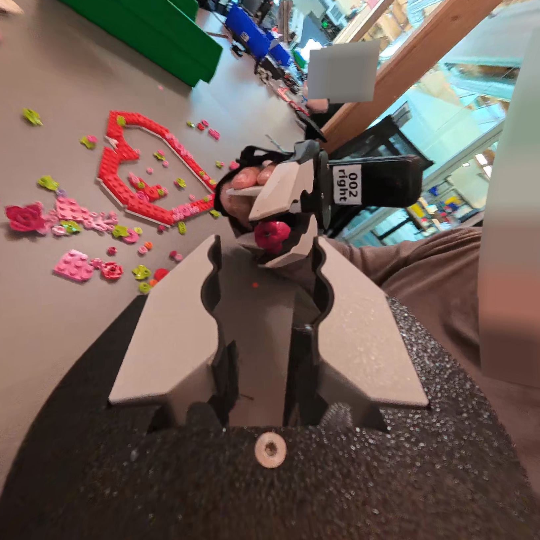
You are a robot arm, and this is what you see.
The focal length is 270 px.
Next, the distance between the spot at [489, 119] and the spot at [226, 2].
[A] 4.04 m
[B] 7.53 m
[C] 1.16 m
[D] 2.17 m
[A]

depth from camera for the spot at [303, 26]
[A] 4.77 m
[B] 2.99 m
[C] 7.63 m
[A]

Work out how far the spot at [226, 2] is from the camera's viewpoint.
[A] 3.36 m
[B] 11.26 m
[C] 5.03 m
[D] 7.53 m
[A]

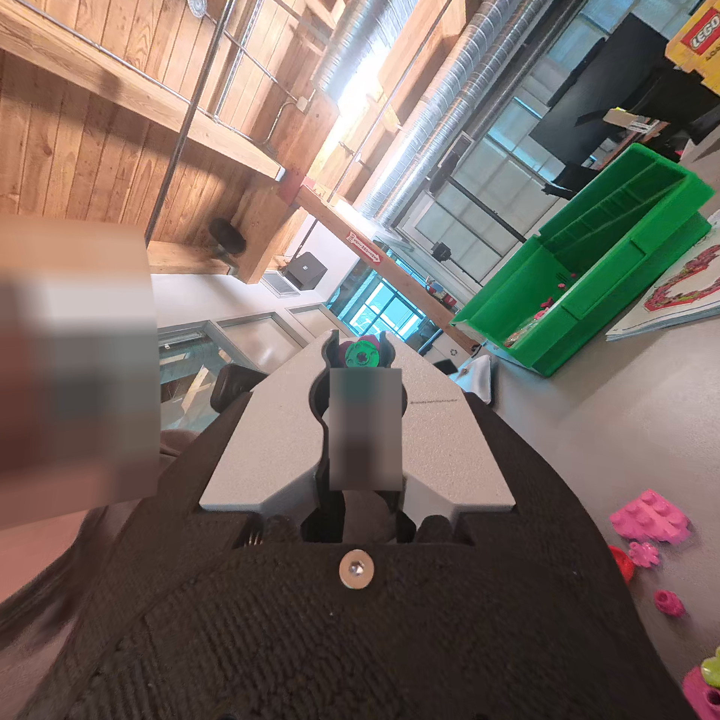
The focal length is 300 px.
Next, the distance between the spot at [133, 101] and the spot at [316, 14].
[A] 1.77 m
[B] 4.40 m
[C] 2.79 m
[A]

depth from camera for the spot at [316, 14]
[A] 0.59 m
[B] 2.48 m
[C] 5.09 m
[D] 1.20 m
[B]

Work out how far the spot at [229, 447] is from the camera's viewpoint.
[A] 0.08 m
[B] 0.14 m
[A]

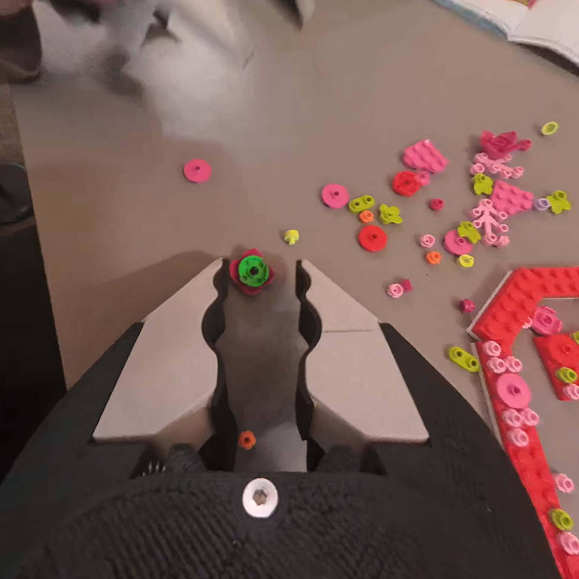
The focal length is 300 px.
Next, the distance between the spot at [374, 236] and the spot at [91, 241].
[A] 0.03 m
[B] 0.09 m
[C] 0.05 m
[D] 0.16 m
[D]

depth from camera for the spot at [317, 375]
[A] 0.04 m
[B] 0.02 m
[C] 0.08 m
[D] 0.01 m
[C]

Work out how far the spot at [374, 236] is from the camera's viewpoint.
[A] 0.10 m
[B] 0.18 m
[B]

